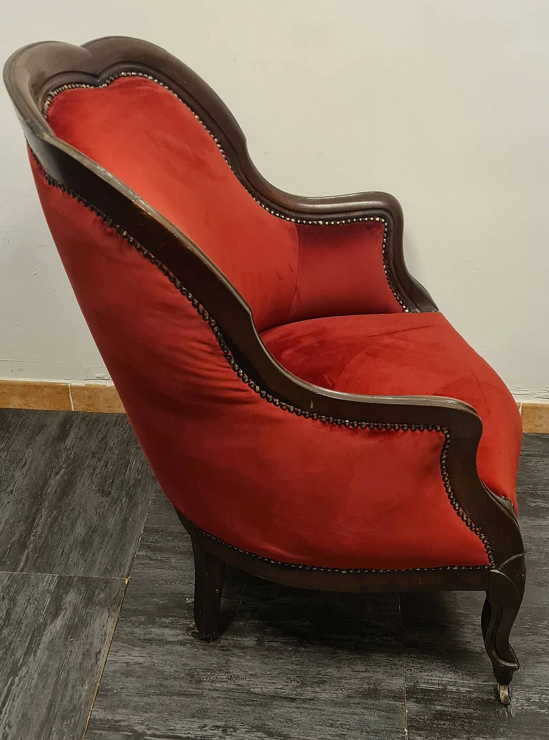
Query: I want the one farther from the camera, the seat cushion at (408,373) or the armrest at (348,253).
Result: the armrest
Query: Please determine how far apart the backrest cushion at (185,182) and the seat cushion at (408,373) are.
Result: roughly 41 centimeters
